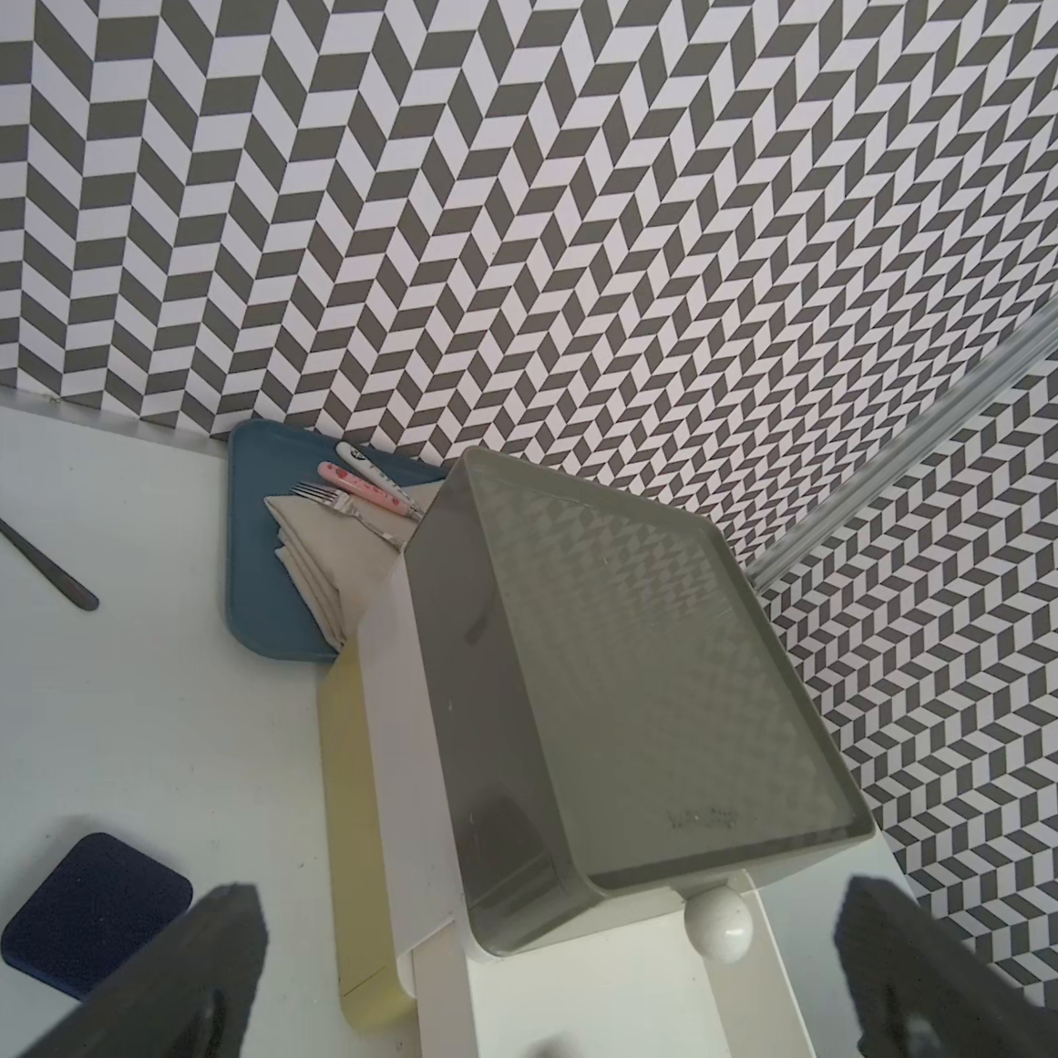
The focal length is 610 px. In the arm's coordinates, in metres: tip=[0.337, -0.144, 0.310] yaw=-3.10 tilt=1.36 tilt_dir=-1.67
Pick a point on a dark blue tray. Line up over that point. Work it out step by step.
Dark blue tray: at (267, 570)
Spot straight below the gripper: below the picture
Gap right in the picture: about -0.045 m
Gap up in the picture: about 0.284 m
Picture right, in the arm's axes = (cos(yaw), sin(yaw)) = (cos(-3.10), sin(-3.10)) = (-0.999, -0.042)
Picture up, in the arm's axes = (-sin(yaw), cos(yaw)) = (0.042, -0.999)
Move = gap right * picture right + gap up * picture up = -0.045 * (-0.999, -0.042) + 0.284 * (0.042, -0.999) = (0.057, -0.282) m
Target = tip + move = (0.337, -0.144) + (0.057, -0.282) = (0.394, -0.426) m
Distance to move = sqrt(0.057^2 + (-0.282)^2) = 0.288 m
Lined up before moving (within 0.02 m)? 0.288 >= 0.02, so no
